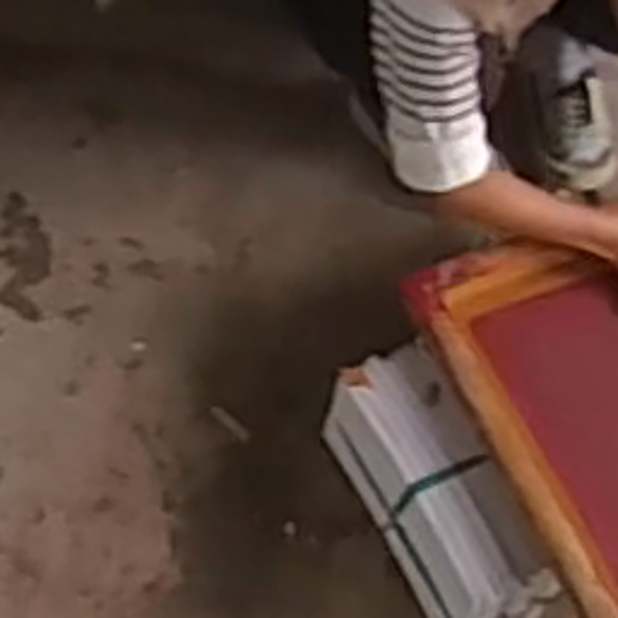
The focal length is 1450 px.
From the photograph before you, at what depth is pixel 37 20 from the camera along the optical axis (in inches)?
73.13

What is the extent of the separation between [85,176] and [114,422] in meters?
0.312

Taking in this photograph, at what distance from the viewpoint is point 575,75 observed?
1723 mm

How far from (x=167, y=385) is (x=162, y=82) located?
0.405 meters

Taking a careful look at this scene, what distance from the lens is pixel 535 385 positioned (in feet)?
5.034

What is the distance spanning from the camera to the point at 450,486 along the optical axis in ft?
4.693

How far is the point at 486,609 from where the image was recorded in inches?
54.81

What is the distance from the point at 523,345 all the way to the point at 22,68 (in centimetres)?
71.9

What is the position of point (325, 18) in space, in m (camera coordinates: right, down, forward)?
(0.020, -0.350, 1.724)

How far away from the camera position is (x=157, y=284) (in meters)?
1.657

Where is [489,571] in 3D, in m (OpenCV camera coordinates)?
(0.170, 0.245, 1.394)

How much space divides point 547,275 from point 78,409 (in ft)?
1.730

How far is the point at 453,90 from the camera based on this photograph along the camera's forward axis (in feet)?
4.451

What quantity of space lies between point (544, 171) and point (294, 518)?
53.9 cm

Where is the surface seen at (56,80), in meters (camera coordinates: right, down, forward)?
(-0.316, -0.285, 1.798)

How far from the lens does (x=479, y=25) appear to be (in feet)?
4.352

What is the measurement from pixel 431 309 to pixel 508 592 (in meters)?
0.288

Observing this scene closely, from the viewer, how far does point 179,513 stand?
1541mm
